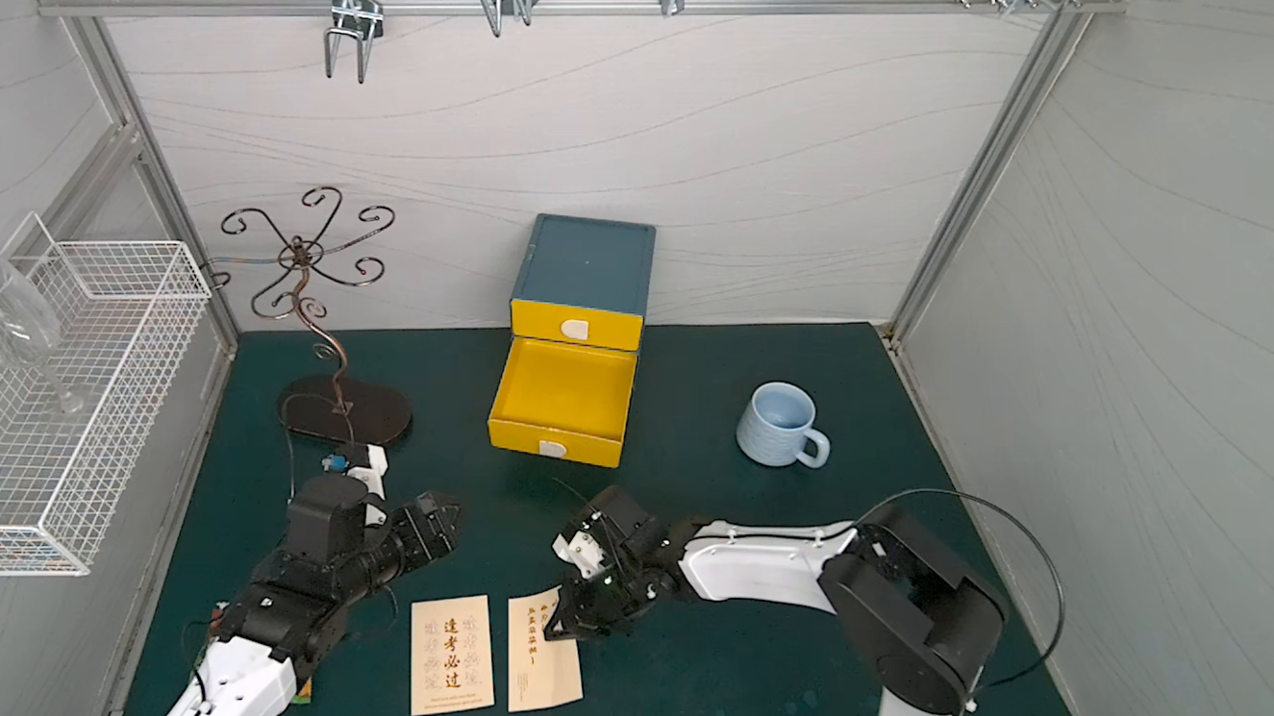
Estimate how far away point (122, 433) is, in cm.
65.5
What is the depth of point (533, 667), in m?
0.865
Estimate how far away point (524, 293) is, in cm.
98.4
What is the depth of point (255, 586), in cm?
60.6
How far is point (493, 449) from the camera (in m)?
1.006
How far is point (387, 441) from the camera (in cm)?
106.4
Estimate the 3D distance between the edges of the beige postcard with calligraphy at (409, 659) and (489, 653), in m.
0.098
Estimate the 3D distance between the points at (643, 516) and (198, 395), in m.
0.816
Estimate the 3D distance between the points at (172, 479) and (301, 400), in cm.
23.0
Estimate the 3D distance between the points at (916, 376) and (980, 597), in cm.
83.5
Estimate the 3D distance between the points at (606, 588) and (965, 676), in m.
0.380
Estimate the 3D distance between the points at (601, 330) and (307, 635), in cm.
57.0
